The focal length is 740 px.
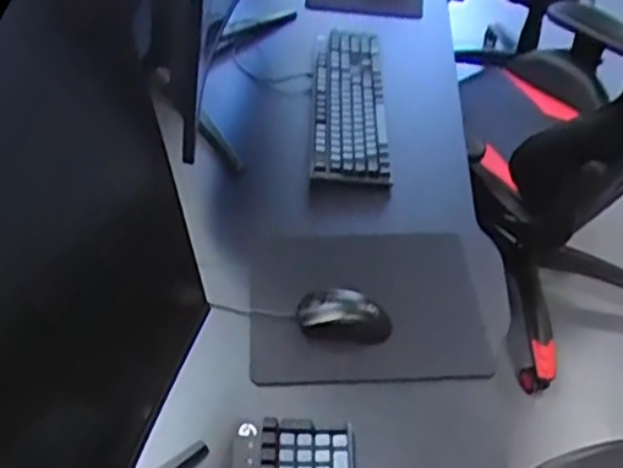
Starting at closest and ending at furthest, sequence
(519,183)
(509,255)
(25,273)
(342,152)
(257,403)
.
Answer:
(257,403), (25,273), (342,152), (519,183), (509,255)

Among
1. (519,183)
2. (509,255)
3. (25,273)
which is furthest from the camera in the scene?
(509,255)

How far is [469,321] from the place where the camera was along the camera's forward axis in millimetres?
1265

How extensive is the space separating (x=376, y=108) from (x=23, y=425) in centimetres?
74.4

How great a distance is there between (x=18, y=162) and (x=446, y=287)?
66.4cm

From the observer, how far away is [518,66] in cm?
213.7

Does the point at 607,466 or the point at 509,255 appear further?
the point at 509,255

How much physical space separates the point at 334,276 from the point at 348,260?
58 millimetres

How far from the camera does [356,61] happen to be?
141.1 cm

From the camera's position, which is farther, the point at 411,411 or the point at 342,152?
the point at 342,152

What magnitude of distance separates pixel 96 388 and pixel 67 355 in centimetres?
5.9

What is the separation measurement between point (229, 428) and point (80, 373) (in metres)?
0.252

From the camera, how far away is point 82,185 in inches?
36.64

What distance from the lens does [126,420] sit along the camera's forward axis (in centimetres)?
95.2

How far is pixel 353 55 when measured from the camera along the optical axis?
55.84 inches

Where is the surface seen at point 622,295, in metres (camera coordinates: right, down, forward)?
(0.884, 0.176, 2.077)

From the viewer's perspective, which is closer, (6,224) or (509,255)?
(6,224)

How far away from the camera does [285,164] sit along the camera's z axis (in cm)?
124.0

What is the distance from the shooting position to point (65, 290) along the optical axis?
964mm

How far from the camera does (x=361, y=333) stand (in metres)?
0.958

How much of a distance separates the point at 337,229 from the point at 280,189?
124 millimetres

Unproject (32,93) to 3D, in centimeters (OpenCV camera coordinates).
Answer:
(-34.1, -17.2, 92.3)

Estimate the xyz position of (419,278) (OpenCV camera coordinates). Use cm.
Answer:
(17.7, 7.3, 120.9)
